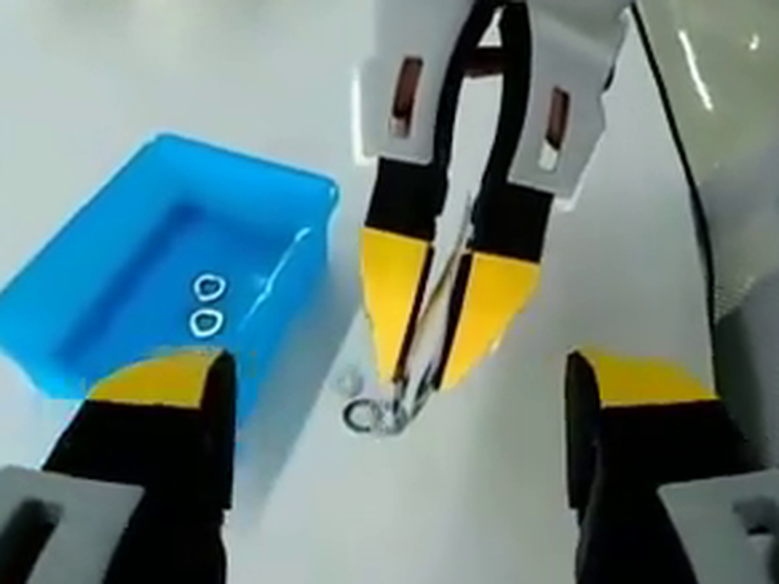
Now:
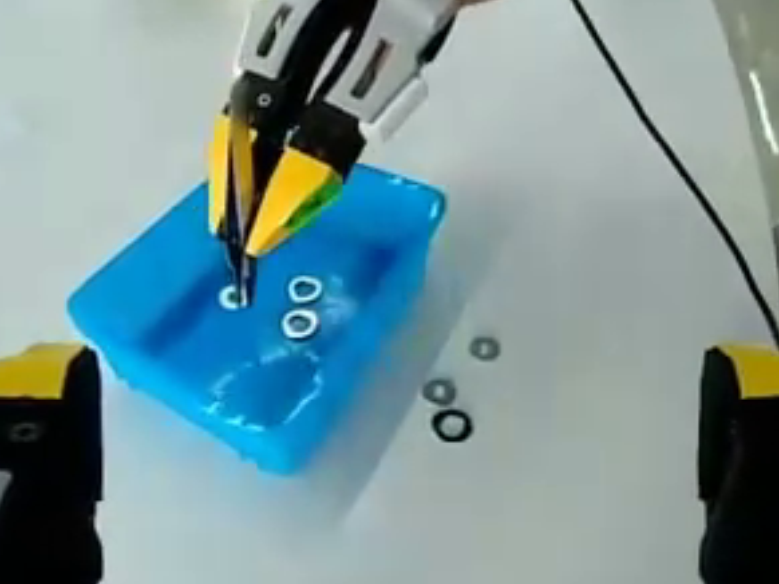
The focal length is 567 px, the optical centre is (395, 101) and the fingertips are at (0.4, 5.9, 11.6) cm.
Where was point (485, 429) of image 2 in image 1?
[395, 419]
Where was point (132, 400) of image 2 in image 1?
[50, 408]
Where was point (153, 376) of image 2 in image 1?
[66, 383]
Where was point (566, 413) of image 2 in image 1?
[477, 398]
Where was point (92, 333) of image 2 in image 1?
[4, 347]
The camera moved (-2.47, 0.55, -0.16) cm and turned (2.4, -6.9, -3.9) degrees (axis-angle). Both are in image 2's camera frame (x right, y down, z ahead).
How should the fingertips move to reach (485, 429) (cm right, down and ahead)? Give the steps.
In image 1: (395, 419)
Lens distortion: too large to triangulate
Depth ~ 22.9 cm
Right of the camera ~ 4.2 cm
Down from the camera ~ 15.2 cm
From the fingertips = (right, down, depth) - fingertips = (4.2, 15.2, 22.9) - (0.4, 5.9, 11.6) = (3.8, 9.3, 11.3) cm
Would the fingertips close on that exact spot? no
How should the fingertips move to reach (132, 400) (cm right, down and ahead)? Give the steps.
In image 1: (50, 408)
Lens distortion: too large to triangulate
Depth ~ 22.3 cm
Right of the camera ~ -12.6 cm
Down from the camera ~ 14.3 cm
From the fingertips = (right, down, depth) - fingertips = (-12.6, 14.3, 22.3) - (0.4, 5.9, 11.6) = (-13.0, 8.4, 10.7) cm
Would the fingertips close on that exact spot? no
